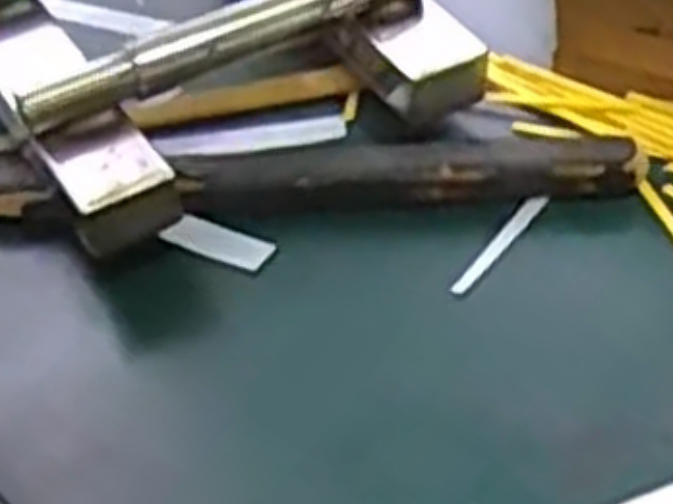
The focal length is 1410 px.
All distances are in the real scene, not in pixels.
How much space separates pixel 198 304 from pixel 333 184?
0.07 metres

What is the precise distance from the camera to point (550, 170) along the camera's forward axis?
1.798 feet

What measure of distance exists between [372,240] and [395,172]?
31 mm

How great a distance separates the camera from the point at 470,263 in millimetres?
533

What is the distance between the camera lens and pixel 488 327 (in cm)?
52.2

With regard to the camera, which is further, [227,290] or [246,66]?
[246,66]

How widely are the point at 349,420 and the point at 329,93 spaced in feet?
0.54

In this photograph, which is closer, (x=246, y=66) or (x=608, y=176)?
(x=608, y=176)

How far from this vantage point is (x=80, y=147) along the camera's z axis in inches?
21.64

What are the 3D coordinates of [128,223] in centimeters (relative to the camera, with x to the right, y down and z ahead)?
(-7.7, -1.1, 52.5)

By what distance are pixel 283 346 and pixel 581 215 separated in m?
0.12

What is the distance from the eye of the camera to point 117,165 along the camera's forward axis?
1.816 feet

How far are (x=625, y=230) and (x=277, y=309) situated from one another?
136 millimetres

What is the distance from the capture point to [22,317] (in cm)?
53.9

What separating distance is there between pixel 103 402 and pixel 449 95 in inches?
7.13

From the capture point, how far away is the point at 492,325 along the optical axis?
522 mm

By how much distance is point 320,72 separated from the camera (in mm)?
609

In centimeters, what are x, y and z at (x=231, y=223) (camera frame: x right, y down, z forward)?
(-4.1, -1.1, 54.9)

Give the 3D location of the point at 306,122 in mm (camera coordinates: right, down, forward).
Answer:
(-13, -55, 594)

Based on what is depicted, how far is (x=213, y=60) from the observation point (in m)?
0.56
